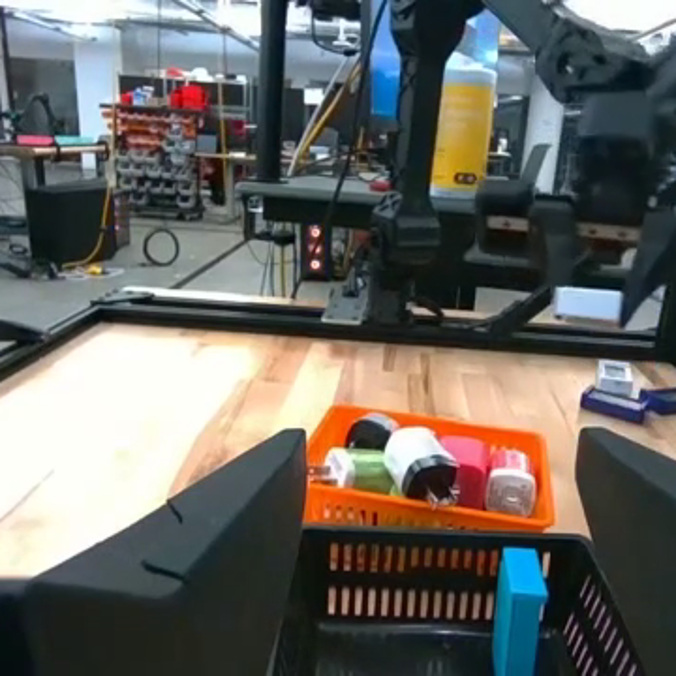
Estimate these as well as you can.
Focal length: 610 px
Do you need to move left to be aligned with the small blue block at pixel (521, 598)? no
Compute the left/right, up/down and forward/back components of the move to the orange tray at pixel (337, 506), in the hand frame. 1.6 inches to the left / 5.7 inches down / 7.5 inches forward
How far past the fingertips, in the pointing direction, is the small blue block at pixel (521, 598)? 4.4 inches
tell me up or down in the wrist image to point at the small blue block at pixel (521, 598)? down
